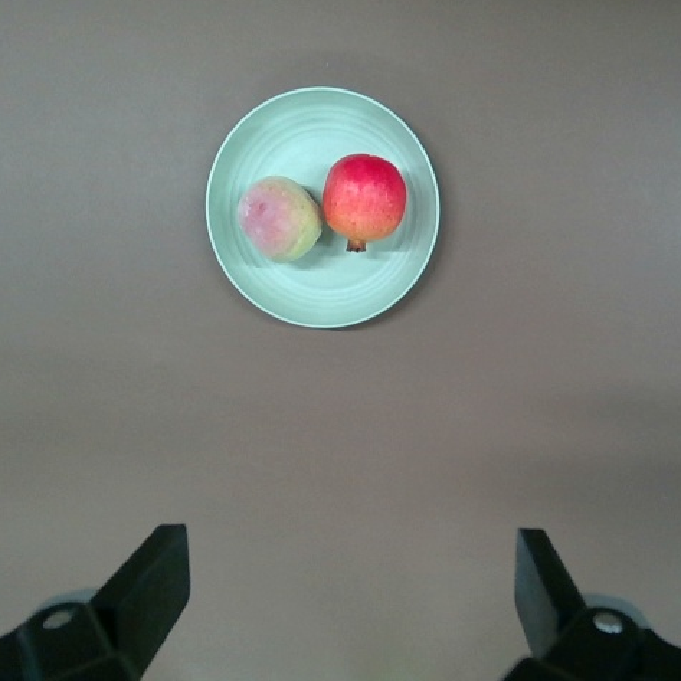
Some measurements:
Work out how far the pomegranate at (366,187) is from the camera's viewpoint. Answer in a sentence.
Seen from the camera, the pomegranate at (366,187) lies at a depth of 476 mm.
In the gripper's frame, what's the up/down move from the current aim to the pomegranate at (366,187)? Answer in a sentence.
In the gripper frame, the vertical correction needed to align with the pomegranate at (366,187) is 150 mm up.
